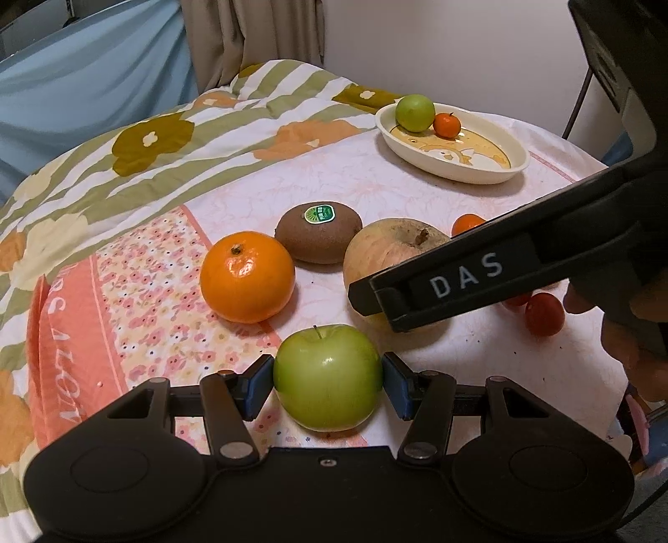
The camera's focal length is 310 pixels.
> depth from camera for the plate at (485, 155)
about 34.2 cm
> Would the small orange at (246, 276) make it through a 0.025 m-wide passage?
no
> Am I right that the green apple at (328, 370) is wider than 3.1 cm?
yes
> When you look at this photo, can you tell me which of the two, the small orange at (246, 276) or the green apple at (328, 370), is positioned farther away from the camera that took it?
the small orange
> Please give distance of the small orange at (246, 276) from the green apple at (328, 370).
about 7.9 cm
